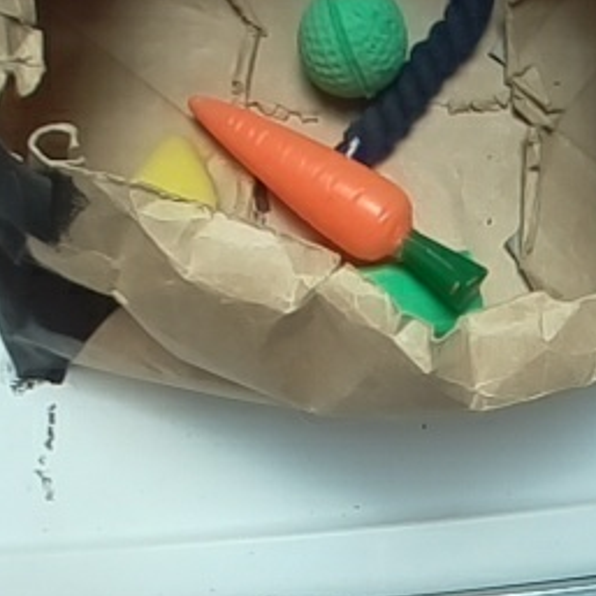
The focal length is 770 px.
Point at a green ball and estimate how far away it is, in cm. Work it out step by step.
Location: (353, 28)
Edge pixels: (300, 40), (406, 40)
Span in the image = 406 - 300 = 106 px
Actual span: about 3.8 cm
Depth = focal length * actual span / span in the image = 770 * 3.8 / 106 = 27.6 cm
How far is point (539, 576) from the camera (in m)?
0.28
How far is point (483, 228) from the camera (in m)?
0.29
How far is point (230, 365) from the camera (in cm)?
19.3
